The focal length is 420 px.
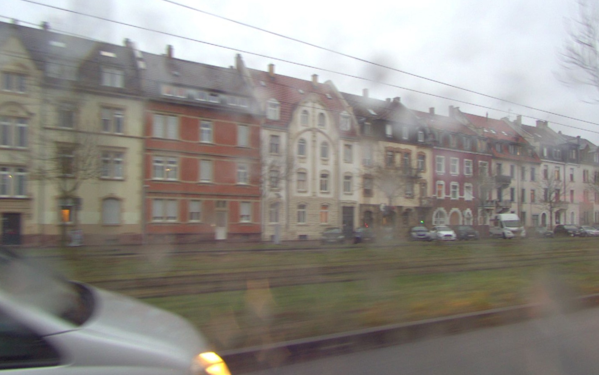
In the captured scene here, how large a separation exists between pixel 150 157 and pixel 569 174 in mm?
68421

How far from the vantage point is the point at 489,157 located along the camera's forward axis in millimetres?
59974

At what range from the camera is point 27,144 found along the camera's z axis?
3126cm

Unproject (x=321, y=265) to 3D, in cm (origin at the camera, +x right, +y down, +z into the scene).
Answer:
(71, 245, 1354)

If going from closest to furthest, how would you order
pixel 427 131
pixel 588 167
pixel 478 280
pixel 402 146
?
pixel 478 280, pixel 402 146, pixel 427 131, pixel 588 167

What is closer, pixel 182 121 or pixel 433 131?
pixel 182 121

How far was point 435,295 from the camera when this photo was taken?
23.8ft

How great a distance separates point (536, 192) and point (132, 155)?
196 ft

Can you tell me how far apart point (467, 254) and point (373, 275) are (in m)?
8.44

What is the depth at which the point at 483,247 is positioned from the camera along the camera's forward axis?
21496mm

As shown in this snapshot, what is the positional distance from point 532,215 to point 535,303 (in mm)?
65152

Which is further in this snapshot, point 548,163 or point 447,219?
point 548,163

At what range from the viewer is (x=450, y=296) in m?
6.88

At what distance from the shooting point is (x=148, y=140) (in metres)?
35.6

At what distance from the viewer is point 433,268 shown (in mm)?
12423

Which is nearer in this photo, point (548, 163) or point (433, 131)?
point (433, 131)

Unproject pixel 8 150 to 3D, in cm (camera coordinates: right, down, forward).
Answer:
(-2119, -257, 3041)

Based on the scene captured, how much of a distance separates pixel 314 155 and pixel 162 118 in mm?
15768

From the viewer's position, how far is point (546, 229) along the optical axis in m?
47.3

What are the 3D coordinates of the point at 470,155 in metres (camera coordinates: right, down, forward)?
(23.54, -4.11, 57.94)

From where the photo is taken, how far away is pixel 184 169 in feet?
122

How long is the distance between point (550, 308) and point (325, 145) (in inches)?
1537

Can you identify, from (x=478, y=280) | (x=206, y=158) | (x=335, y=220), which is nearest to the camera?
(x=478, y=280)
